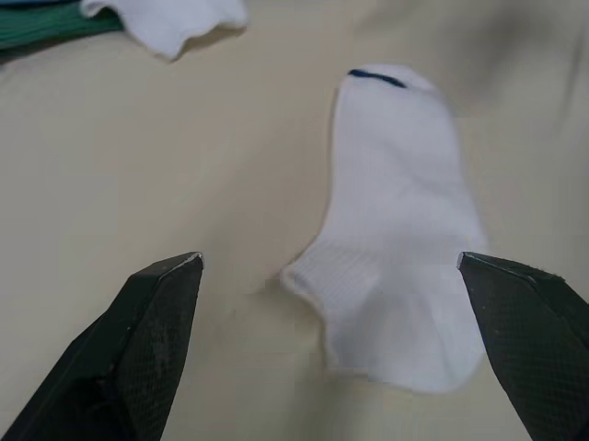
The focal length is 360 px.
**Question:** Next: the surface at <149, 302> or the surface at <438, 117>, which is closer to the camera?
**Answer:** surface at <149, 302>

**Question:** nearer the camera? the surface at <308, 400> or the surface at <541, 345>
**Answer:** surface at <541, 345>

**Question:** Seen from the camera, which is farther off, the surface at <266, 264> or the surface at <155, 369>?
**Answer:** surface at <266, 264>

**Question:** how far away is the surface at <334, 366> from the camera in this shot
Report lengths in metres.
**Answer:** 0.158

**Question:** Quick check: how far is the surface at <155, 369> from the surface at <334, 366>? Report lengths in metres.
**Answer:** 0.106

